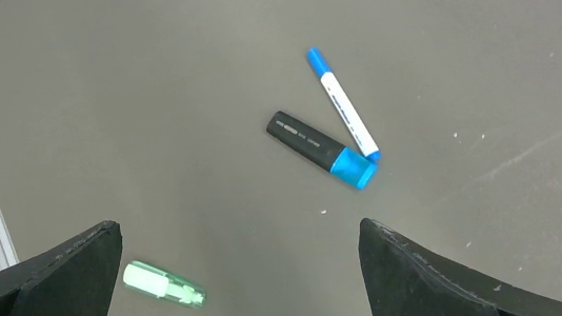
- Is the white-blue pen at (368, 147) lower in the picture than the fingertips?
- No.
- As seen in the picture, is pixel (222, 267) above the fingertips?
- No.
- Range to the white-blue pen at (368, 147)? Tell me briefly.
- I'd say 36.1 centimeters.
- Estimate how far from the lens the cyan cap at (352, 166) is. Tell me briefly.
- It's 35.5 centimeters away.
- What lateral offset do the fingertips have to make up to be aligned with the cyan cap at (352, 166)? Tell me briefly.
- 9.9 centimeters right, approximately.
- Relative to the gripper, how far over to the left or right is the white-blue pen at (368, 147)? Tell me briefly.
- 11.5 centimeters right, roughly.
